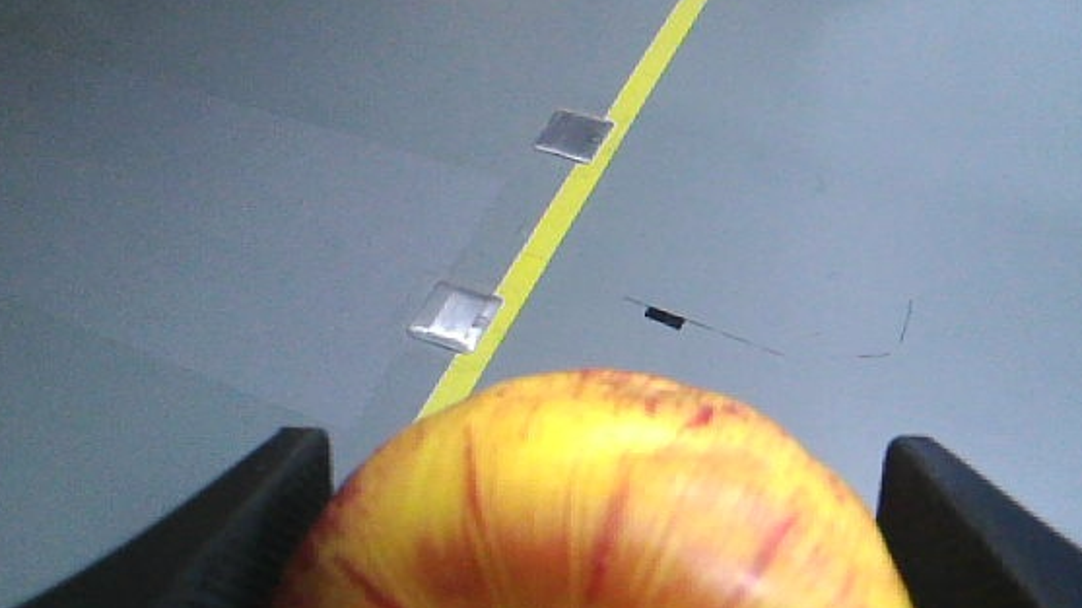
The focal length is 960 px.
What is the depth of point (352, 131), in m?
1.812
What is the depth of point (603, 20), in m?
1.958
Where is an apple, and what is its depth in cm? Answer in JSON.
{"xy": [585, 564], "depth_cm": 9.1}
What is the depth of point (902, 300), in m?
1.483
